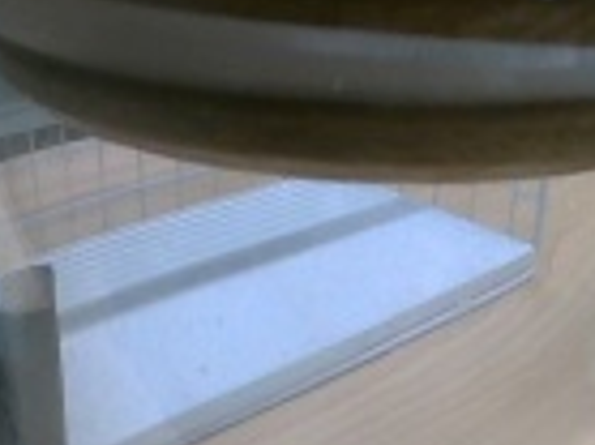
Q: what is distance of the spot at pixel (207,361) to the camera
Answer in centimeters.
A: 5.9 centimeters
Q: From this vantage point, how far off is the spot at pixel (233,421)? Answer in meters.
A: 0.060 meters
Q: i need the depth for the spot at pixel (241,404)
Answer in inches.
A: 2.3 inches
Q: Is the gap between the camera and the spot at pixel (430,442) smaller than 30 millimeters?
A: no
